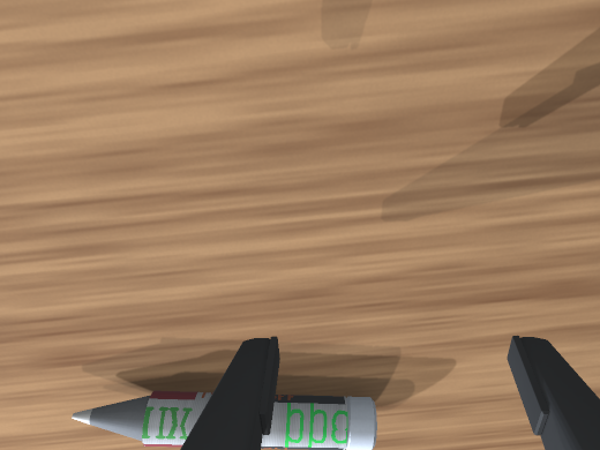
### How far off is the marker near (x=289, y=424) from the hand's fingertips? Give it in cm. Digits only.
6.5

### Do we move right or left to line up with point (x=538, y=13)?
right

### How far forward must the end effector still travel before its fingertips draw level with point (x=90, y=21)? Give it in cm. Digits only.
3.2

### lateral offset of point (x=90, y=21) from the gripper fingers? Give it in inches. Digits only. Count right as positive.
-2.5

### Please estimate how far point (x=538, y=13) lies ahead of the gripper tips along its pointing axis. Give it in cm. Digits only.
3.7

